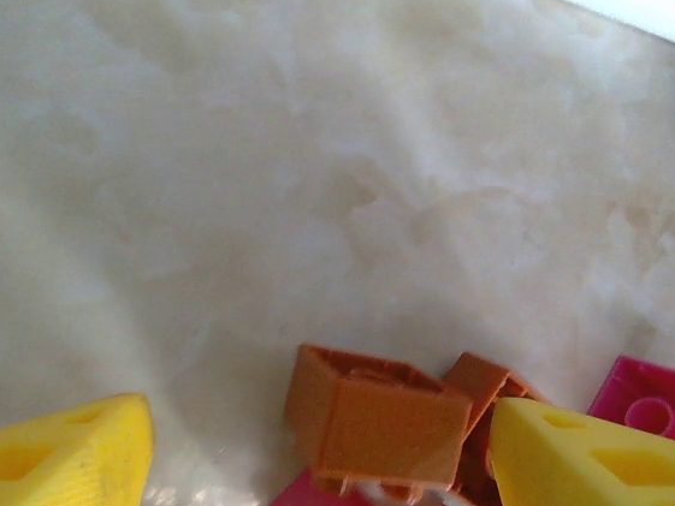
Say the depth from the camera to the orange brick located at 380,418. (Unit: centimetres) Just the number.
9.6
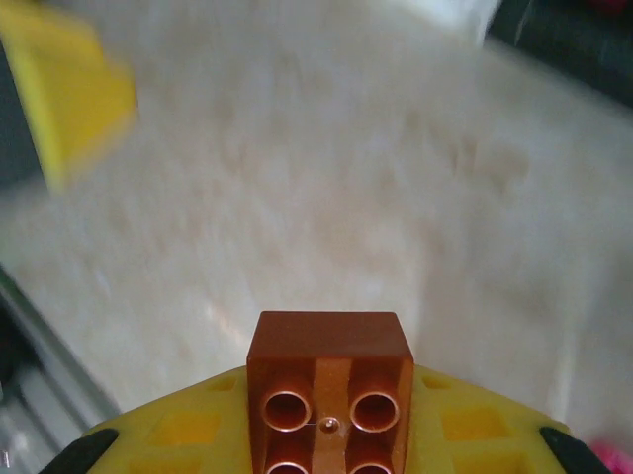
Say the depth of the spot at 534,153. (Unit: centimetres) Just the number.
21.2
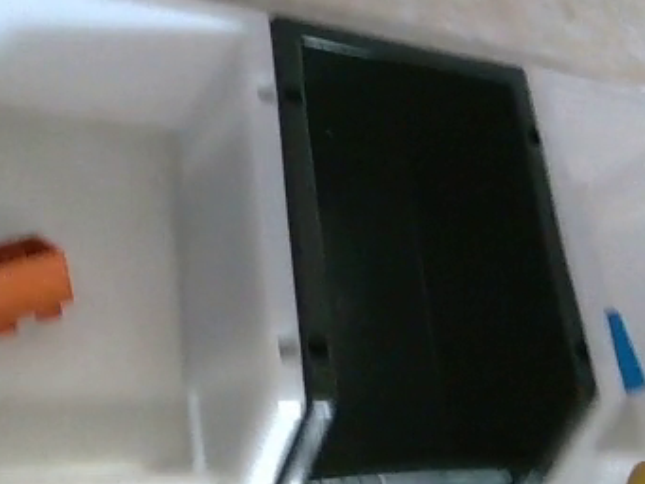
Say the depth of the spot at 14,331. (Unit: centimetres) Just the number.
26.1
